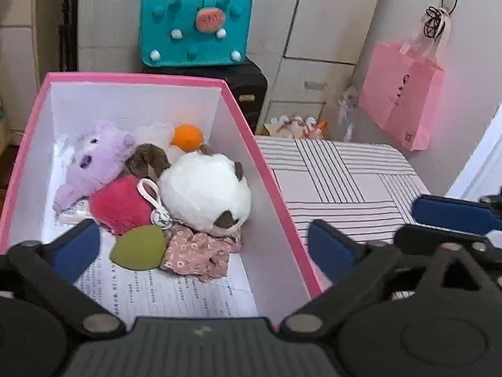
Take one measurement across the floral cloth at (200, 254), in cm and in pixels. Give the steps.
Physical size ≈ 4.1 cm
Edges: (194, 277), (206, 233)
Size in pixels = √((206 - 194)² + (277 - 233)²) = 46 px
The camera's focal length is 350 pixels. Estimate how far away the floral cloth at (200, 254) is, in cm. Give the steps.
Depth = focal length · physical size / size in pixels = 350 · 4.1 / 46 = 31.2 cm
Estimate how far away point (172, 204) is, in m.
0.303
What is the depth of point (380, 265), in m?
0.079
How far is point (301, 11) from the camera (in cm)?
109.1
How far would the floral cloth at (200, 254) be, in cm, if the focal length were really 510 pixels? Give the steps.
Depth = focal length · physical size / size in pixels = 510 · 4.1 / 46 = 45.5 cm
